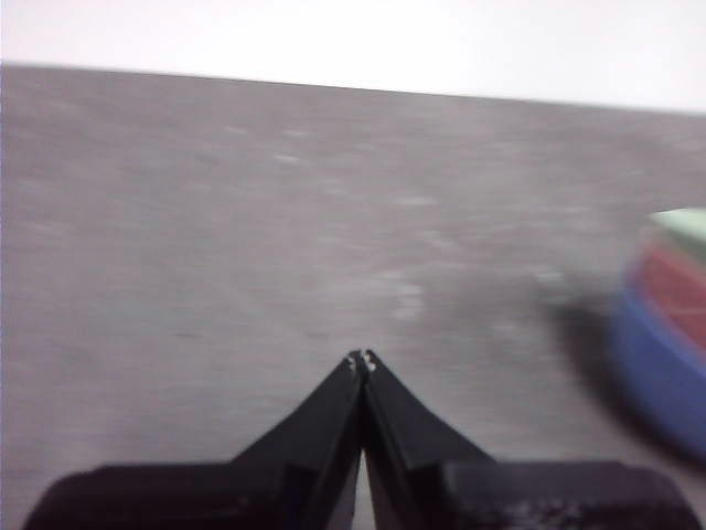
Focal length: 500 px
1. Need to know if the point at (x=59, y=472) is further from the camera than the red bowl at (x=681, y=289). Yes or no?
No.
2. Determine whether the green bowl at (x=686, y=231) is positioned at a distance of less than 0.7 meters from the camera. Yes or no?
Yes.
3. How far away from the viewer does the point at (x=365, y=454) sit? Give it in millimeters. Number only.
117
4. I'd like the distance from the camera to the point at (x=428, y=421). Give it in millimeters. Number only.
93
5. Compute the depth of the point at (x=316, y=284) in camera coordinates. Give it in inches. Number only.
13.8
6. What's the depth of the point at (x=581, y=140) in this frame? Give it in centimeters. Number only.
70.8
